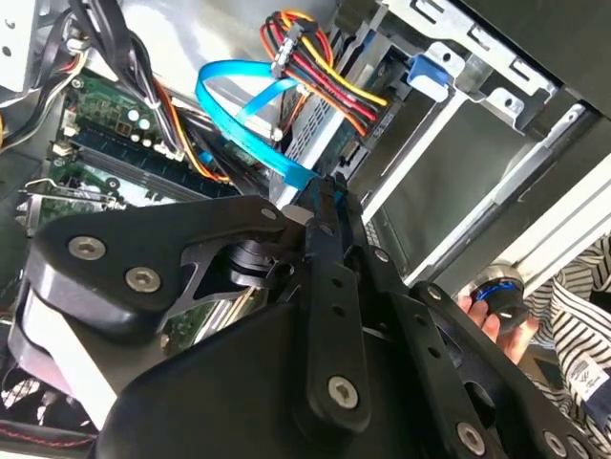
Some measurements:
Estimate the distance between the camera and the spot at (213, 254).
About 9.6 cm
Looking at this photo, what's the depth of the spot at (297, 390)?
About 6.4 cm
am i right that the spot at (311, 329) is further from camera than the spot at (419, 88)
Return a boolean.
False
Compare the spot at (144, 76) with the spot at (129, 131): which one is closer to the camera?
The spot at (144, 76)
